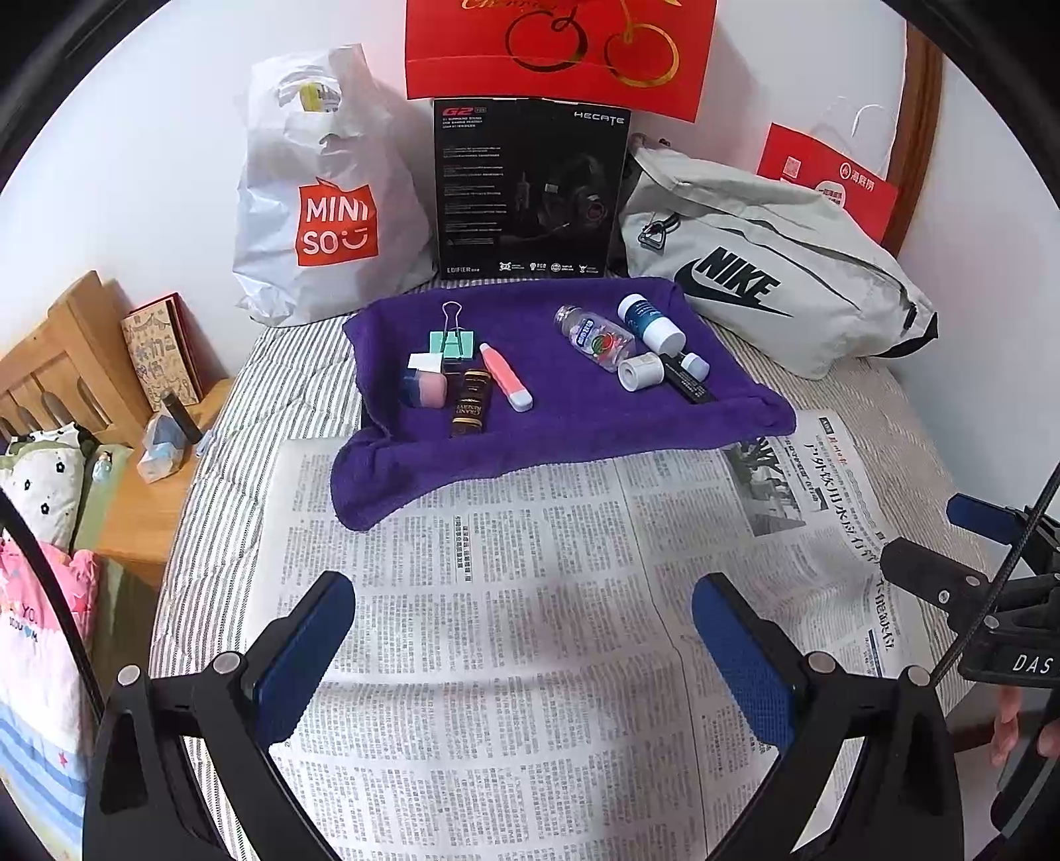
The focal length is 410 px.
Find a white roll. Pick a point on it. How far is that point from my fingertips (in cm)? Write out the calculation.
Where the fingertips would meet: pixel (523, 566), depth ≈ 13.1 cm
White roll: pixel (640, 371), depth ≈ 33.4 cm
Ahead = object depth - fingertip depth = 33.4 - 13.1 = 20.3 cm
Right of the fingertips ≈ 10.0 cm
Down from the fingertips ≈ -11.1 cm
Total distance = √(ahead² + right² + down²) = √(20.3² + 10.0² + (-11.1)²) = 25.2 cm
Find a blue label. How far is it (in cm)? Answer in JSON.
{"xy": [651, 324], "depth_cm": 36.9}
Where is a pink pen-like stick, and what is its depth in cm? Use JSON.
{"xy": [507, 378], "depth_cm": 33.8}
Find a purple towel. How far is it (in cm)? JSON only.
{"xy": [570, 405], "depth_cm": 33.9}
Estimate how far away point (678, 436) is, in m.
0.308
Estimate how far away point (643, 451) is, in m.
0.312
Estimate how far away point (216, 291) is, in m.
0.492
